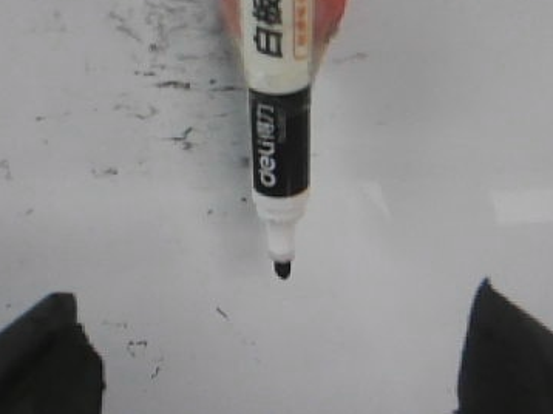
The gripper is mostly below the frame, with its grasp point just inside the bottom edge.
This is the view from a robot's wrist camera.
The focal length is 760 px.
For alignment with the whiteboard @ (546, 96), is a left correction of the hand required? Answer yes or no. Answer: no
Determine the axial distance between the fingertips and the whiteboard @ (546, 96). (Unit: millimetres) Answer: For the fingertips to be even with the whiteboard @ (546, 96), the arm must advance 96 mm.
